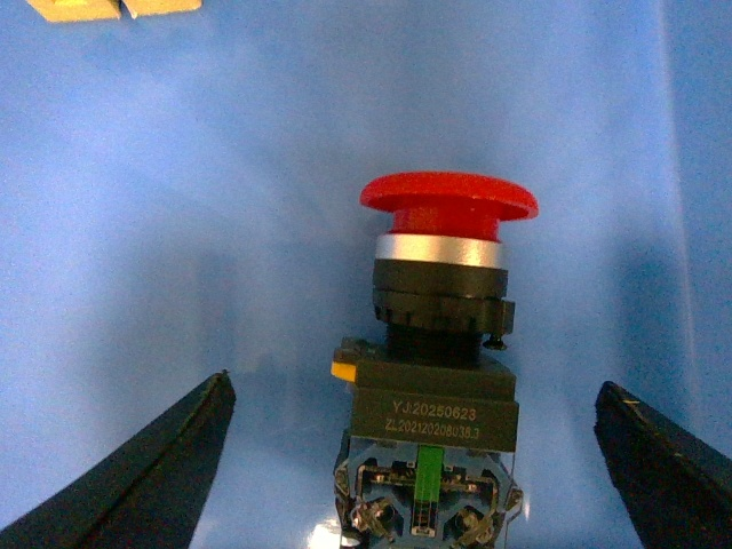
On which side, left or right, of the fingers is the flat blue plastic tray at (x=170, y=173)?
Left

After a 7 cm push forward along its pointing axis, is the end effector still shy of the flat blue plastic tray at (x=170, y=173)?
No

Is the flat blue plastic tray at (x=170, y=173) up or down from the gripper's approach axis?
Up

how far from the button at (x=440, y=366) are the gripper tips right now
17 mm

